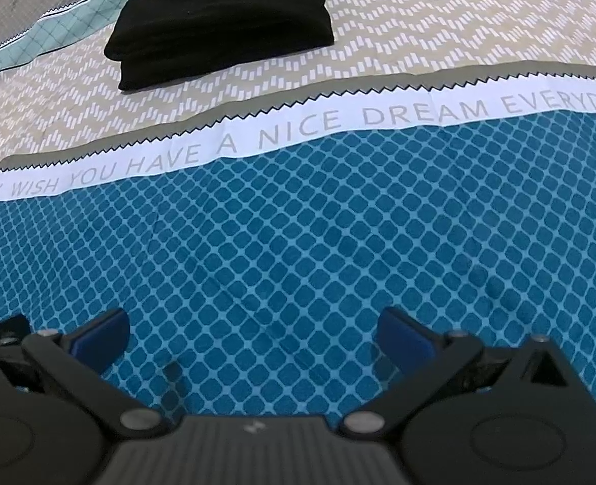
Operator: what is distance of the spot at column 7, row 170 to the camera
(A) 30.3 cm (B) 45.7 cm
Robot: A
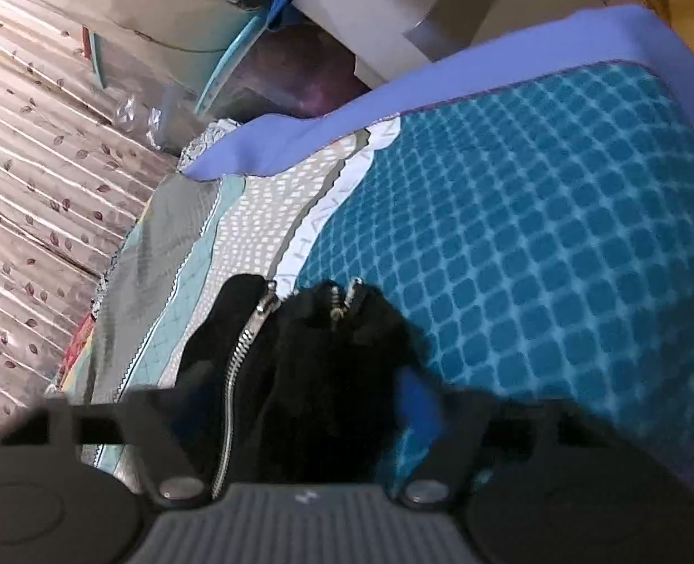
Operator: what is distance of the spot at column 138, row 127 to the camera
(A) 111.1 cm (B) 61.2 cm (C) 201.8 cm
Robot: A
